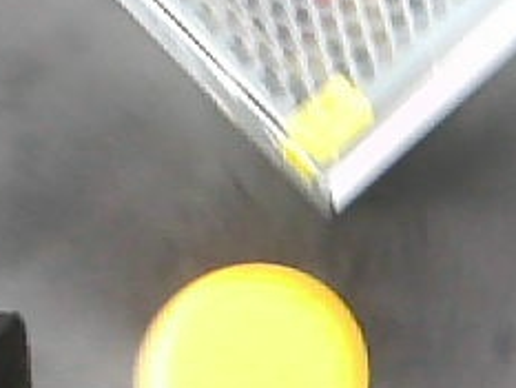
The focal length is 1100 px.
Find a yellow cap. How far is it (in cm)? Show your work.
Position in the image: (251, 366)
Edges: (136, 384), (366, 384)
Size in pixels = 366 - 136 = 230 px
Real size ≈ 4.0 cm
Distance from the camera = focal length · real size / size in pixels = 1100 · 4.0 / 230 = 19.1 cm
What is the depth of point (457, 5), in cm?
24.8
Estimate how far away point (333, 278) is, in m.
0.269
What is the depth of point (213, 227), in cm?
27.1
